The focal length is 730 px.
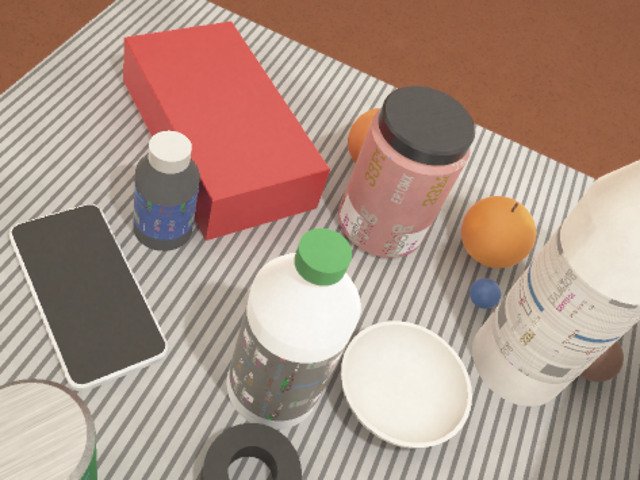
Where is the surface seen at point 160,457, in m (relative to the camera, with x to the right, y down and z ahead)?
(-0.104, 0.142, 0.481)

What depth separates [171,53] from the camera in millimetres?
637

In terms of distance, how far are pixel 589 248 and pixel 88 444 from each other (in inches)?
11.86

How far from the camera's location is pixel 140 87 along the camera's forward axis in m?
0.635

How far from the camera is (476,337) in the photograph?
0.584 metres

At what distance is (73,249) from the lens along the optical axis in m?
0.549

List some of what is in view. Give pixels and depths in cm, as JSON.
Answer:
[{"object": "bowl", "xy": [406, 384], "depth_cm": 54.9}, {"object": "phone", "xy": [87, 296], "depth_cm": 52.8}, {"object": "bottle", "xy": [294, 331], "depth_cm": 41.4}]

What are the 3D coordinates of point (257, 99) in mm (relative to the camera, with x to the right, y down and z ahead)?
(-54, -122, 626)

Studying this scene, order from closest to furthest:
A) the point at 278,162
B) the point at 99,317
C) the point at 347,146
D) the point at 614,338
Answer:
the point at 614,338, the point at 99,317, the point at 278,162, the point at 347,146

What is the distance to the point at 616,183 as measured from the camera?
42.9cm

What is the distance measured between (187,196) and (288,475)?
0.679ft

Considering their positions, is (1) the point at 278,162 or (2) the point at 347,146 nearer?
(1) the point at 278,162

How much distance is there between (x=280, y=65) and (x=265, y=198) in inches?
8.47

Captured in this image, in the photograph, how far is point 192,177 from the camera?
531mm

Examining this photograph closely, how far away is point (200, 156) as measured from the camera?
57.3 centimetres

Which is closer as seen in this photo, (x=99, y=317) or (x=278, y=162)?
(x=99, y=317)

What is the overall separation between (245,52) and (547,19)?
6.855 ft

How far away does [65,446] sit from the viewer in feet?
1.155
